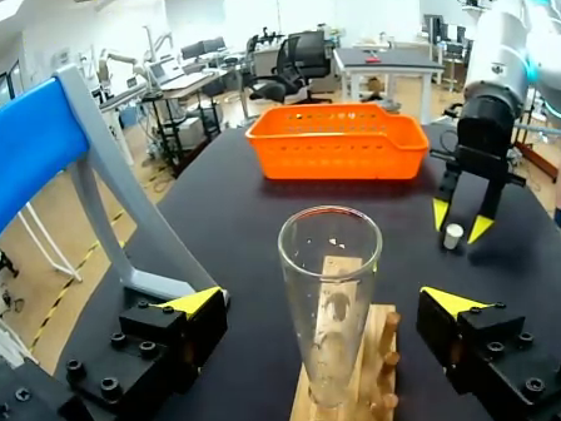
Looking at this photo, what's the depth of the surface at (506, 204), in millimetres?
310 millimetres
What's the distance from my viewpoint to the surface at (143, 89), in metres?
2.602 metres
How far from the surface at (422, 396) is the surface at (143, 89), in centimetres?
338.7 centimetres
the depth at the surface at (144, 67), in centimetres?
205.5 centimetres
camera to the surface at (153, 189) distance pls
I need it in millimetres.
2119 millimetres
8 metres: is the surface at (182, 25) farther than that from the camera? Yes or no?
no
